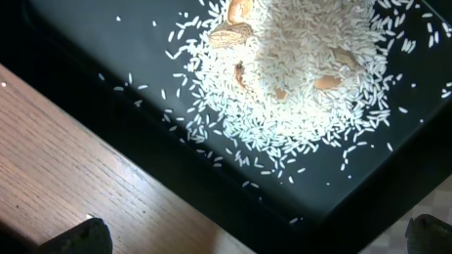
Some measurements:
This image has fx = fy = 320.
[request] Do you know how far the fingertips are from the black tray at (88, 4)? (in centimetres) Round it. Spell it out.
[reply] Eighteen centimetres.
